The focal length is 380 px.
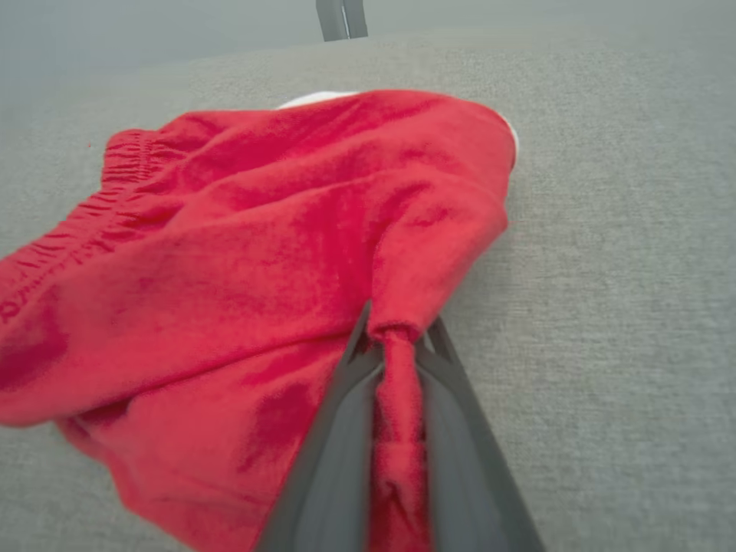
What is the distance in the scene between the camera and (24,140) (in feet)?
0.948

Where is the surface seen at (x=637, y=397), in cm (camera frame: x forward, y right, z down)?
(10.9, 8.1, 3.7)

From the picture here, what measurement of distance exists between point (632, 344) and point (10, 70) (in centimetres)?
107.3

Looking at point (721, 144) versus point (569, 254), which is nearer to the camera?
point (569, 254)

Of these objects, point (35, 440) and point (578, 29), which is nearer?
point (35, 440)

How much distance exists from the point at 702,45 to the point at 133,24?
0.781 metres

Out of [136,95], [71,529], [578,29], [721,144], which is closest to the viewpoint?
[71,529]

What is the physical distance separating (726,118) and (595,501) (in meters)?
0.197

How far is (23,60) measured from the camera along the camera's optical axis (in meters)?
0.707

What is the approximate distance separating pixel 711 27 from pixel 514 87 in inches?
6.34

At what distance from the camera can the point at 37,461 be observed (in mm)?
133

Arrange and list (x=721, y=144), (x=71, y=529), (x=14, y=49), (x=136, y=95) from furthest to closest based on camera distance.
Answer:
(x=14, y=49) > (x=136, y=95) > (x=721, y=144) > (x=71, y=529)

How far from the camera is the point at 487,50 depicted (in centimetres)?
25.5

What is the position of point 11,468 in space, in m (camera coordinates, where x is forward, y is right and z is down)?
(0.133, -0.126, 0.068)

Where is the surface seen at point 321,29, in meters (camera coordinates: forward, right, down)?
(0.600, -0.073, -0.394)

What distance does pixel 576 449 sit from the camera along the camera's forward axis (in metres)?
0.105

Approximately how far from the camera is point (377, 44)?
0.971 feet

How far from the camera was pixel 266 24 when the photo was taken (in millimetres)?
603

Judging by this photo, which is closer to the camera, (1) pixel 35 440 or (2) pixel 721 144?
(1) pixel 35 440

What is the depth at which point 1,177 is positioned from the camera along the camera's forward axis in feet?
0.836

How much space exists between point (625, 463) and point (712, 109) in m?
0.189

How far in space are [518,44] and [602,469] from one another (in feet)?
0.875

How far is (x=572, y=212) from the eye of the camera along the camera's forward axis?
5.97 inches
